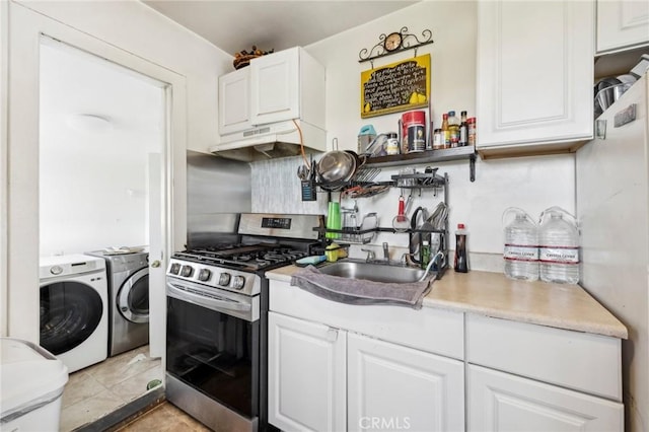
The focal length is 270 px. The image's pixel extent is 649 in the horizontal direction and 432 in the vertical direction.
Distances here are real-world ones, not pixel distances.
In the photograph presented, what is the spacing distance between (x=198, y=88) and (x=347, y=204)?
1.38m

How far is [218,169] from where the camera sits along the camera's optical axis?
215 centimetres

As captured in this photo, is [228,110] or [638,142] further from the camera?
[228,110]

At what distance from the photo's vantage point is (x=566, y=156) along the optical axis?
130 cm

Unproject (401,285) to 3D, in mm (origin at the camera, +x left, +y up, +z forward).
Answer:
(-307, -279, 1098)

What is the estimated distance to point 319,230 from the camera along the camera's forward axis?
66.5 inches

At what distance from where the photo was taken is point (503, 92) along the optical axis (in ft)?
3.80

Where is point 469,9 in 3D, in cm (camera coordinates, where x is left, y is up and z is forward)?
(-80, 114, 152)

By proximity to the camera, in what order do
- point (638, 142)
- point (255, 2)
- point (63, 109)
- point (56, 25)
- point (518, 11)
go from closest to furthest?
1. point (638, 142)
2. point (518, 11)
3. point (56, 25)
4. point (255, 2)
5. point (63, 109)

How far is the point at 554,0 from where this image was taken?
1.07 meters

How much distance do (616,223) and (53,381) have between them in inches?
77.5

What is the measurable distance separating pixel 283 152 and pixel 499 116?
1.38m

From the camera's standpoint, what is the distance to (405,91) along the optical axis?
5.50 ft

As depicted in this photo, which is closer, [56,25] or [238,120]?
[56,25]

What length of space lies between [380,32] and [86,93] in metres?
2.34

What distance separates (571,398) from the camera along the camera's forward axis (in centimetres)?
79

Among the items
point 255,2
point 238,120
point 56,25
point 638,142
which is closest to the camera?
point 638,142

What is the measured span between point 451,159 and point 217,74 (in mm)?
1851

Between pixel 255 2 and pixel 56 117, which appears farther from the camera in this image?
pixel 56 117

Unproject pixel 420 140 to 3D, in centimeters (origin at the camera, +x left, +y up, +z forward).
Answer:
(-53, 41, 150)

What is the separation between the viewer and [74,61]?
1795mm

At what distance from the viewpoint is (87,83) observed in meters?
2.06

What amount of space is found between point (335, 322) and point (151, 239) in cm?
164
